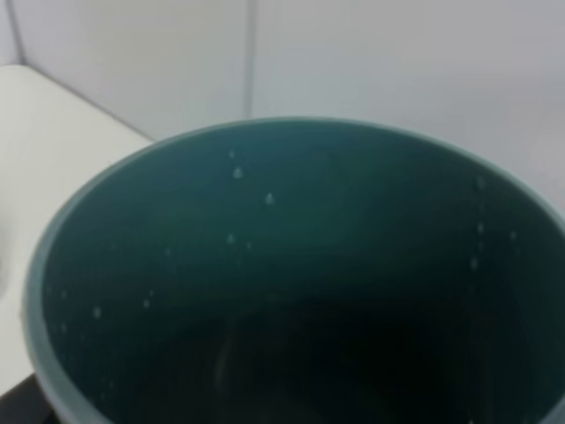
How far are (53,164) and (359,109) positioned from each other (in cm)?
32.8

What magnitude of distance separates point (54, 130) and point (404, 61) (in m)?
0.41

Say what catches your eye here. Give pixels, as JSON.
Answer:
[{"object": "teal cup", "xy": [291, 282]}]

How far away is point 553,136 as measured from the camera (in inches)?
12.04

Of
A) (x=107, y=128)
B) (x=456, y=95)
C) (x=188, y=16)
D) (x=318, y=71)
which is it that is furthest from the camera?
(x=107, y=128)

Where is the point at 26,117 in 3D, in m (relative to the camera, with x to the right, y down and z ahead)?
(-0.285, -0.110, 0.604)

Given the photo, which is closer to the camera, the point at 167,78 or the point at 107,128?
the point at 167,78

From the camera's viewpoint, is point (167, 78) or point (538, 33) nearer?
point (538, 33)

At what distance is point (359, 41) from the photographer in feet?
1.16

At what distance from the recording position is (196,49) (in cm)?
45.9

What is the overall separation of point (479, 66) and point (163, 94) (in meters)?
0.31

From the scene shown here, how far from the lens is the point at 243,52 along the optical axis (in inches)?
16.70

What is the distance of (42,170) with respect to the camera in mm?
531

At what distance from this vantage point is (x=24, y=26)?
0.64 meters

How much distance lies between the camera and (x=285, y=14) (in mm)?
379

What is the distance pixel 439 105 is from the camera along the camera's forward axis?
339 mm

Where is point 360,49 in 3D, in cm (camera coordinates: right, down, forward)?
(5.3, -11.0, 35.4)
